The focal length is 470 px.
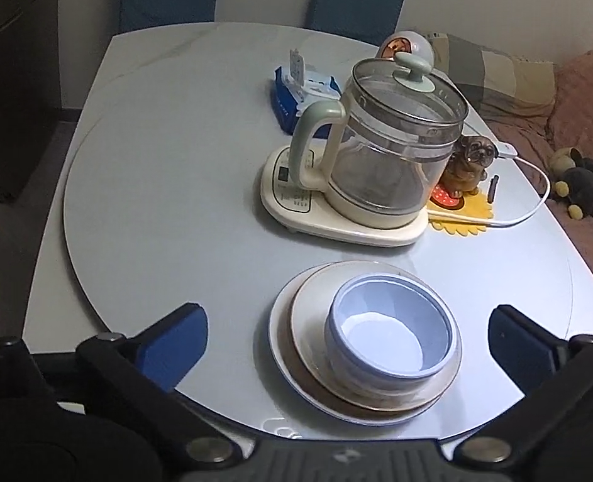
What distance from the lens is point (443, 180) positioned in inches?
29.69

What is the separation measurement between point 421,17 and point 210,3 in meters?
0.859

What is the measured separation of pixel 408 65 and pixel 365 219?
199 millimetres

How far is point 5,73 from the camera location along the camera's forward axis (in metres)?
1.228

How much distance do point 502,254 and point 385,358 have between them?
1.030 feet

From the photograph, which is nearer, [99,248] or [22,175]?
[99,248]

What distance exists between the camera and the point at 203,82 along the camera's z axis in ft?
2.838

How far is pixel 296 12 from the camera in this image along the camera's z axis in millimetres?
1697

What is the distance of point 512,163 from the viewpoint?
88.8cm

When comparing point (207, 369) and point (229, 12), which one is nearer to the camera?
point (207, 369)

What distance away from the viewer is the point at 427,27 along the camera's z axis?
1.781m

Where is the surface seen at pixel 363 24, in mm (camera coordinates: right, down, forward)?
(243, -830, 1679)

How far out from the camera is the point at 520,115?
184.4 centimetres

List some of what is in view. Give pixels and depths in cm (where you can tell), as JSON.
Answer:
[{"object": "grey table", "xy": [174, 183], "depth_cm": 64.7}, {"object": "blue packet", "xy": [297, 95]}, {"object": "glass kettle", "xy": [388, 158]}]

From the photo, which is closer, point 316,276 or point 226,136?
point 316,276

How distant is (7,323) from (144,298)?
1031 mm

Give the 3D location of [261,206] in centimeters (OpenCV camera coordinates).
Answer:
(-4.7, -4.7, 64.8)

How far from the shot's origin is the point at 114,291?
50.4cm
